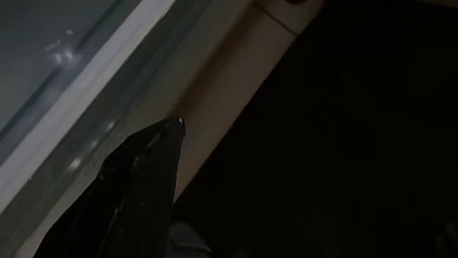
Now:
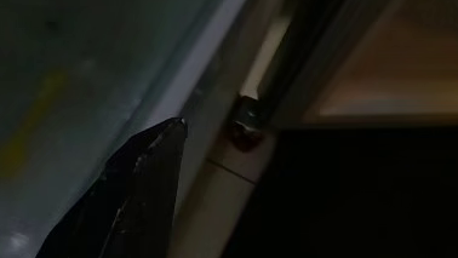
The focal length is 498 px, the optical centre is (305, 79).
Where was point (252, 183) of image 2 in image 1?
[294, 35]
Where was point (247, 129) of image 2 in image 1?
out of view
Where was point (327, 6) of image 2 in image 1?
out of view
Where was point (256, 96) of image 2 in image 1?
out of view
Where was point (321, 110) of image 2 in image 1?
out of view
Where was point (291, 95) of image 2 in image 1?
out of view
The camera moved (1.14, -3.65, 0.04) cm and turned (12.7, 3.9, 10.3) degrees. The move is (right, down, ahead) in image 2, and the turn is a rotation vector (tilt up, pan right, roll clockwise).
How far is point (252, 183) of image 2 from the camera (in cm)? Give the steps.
Same point in image 1: (294, 35)
Lens distortion: small
Corrected for the turn = (294, 35) rotated by (-12.7, -3.9, -10.3) degrees = (262, 151)
Shift in y = 151 - 183 = -32 px
Pixels from centre = 151 - 79 = 72 px
Depth = (focal length × move down - pixels from centre × move ahead) / shift = (498 × (-3.65) - 72 × 0.04) / (-32) = (-1817.7 - 2.88) / (-32) = -1820.58 / (-32) = 56.9 cm
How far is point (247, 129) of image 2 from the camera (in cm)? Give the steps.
Same point in image 1: out of view, so can't triangulate
Depth by eye ≈ 55.3 cm
